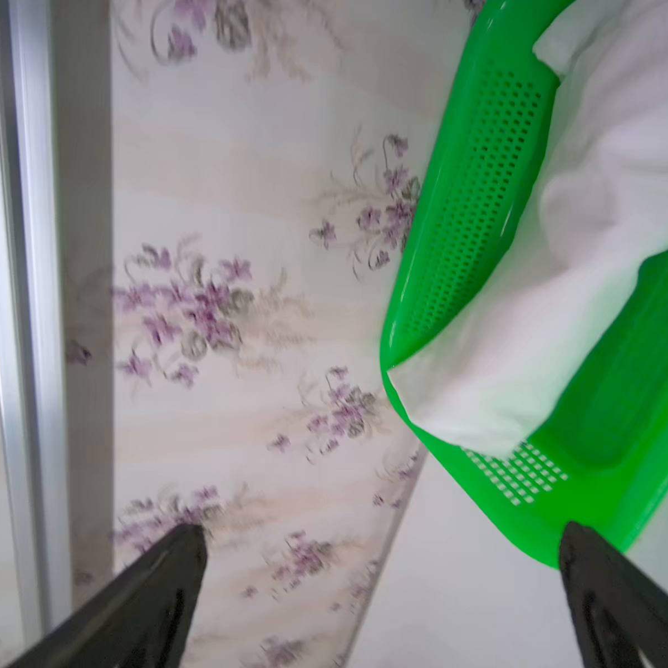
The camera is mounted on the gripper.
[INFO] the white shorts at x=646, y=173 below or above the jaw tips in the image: above
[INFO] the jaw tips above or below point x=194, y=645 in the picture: above
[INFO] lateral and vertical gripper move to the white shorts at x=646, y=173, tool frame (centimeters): 15 right, 7 up
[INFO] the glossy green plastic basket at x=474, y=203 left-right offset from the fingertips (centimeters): 9 right
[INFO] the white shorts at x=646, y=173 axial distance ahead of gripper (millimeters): 164
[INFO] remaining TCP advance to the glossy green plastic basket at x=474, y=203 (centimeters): 30
